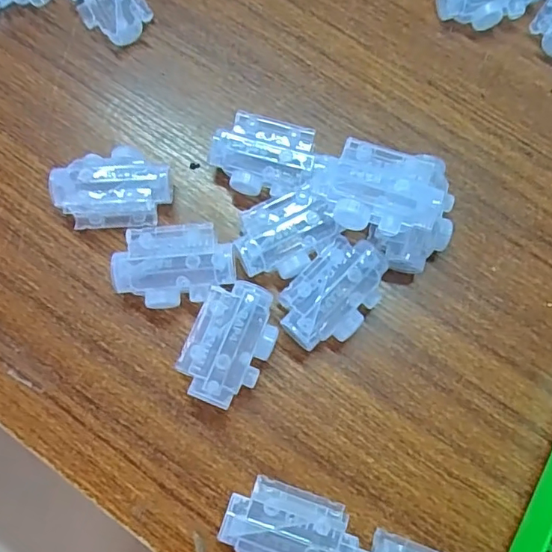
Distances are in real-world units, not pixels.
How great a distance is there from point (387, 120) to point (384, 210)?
0.10m

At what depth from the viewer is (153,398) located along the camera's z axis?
0.31 m

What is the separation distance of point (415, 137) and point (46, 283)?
25.6cm

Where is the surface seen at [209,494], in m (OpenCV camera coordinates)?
(-0.037, 0.122, 0.295)

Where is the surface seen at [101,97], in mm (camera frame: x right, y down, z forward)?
(-117, -119, 353)

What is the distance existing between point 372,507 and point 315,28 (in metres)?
0.32

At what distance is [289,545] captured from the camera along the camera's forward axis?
0.871 feet

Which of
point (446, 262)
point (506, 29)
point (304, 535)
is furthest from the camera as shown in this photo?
point (506, 29)

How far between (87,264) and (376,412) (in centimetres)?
19.7

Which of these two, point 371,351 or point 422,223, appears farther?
point 371,351

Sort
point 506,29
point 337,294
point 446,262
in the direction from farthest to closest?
point 506,29
point 446,262
point 337,294

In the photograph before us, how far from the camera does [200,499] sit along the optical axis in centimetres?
29.4

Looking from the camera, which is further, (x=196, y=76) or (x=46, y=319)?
(x=196, y=76)

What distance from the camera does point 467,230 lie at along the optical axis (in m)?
0.34

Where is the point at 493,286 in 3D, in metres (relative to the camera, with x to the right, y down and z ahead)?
(0.136, 0.006, 0.330)

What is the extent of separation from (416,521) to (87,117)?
1.052ft

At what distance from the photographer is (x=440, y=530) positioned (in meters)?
0.29

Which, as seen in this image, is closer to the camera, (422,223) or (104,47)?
(422,223)

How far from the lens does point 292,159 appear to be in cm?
31.9

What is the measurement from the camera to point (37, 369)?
310mm

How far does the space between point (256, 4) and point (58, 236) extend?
0.21 m

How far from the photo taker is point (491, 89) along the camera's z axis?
364 millimetres

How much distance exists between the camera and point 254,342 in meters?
0.29
